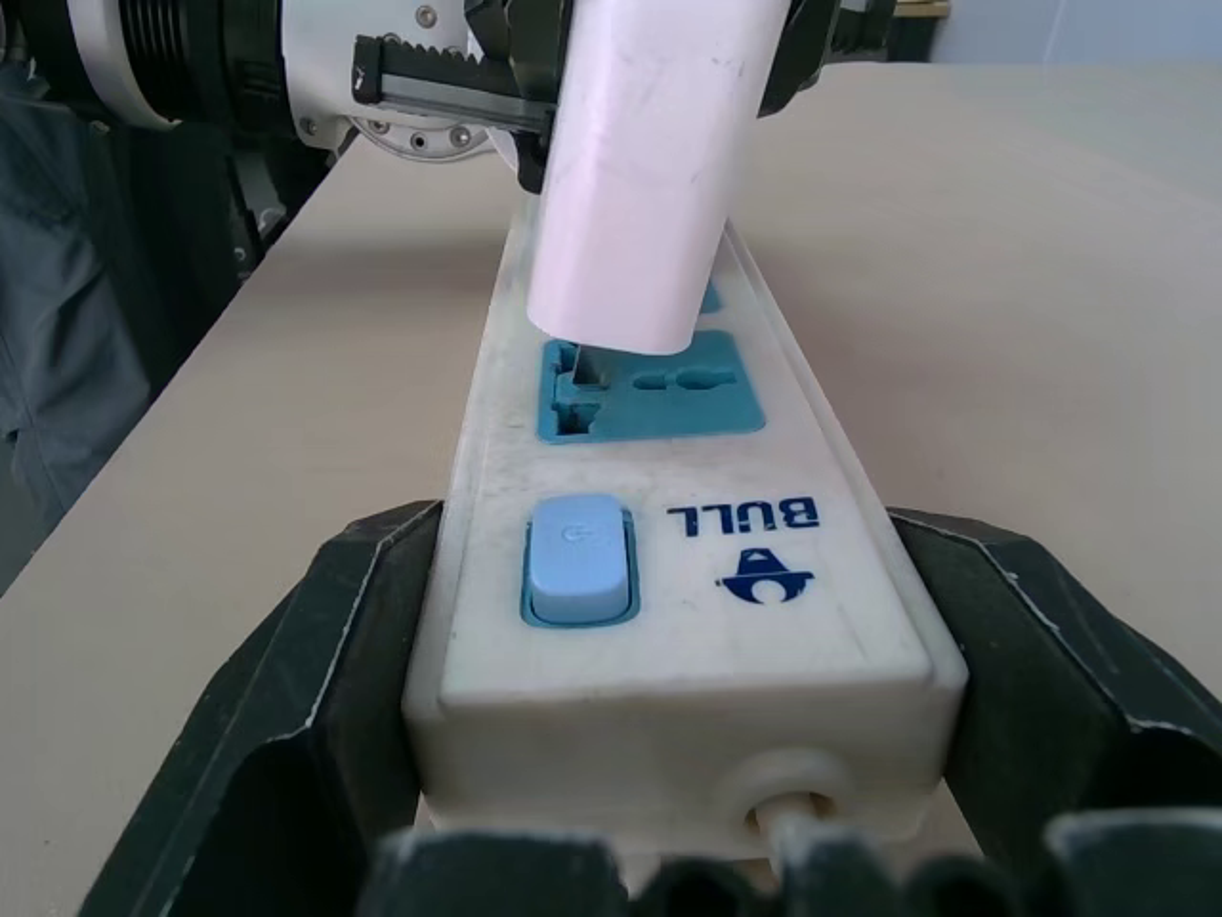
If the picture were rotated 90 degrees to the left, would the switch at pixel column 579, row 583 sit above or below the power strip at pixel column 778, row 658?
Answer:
below
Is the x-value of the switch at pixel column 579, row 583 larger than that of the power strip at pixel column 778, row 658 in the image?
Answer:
no
